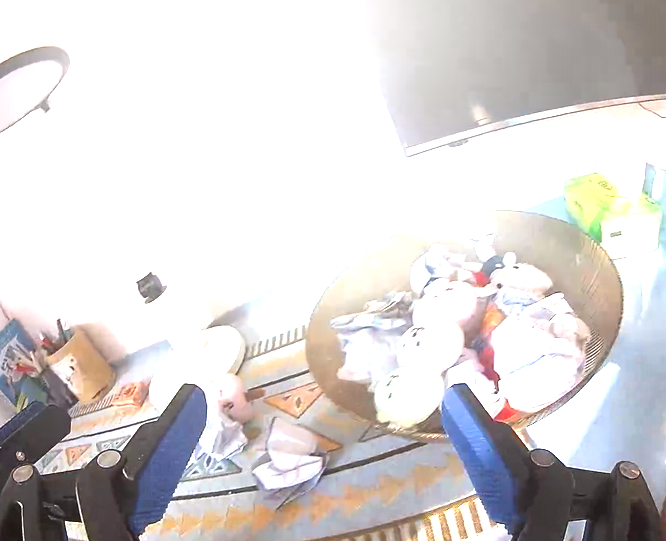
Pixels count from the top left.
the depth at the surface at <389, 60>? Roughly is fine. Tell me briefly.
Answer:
I'd estimate 29 centimeters.
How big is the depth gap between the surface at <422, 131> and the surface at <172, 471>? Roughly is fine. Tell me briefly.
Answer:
The surface at <422, 131> sits 24 centimeters further back.
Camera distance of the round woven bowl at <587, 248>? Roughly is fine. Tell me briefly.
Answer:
It's about 24 centimeters away.
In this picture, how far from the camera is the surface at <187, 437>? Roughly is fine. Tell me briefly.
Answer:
Maybe 9 centimeters.
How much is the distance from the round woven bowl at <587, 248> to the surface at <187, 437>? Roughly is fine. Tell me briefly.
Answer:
About 32 centimeters apart.
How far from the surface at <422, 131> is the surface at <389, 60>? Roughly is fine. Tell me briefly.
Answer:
It comes to 8 centimeters.
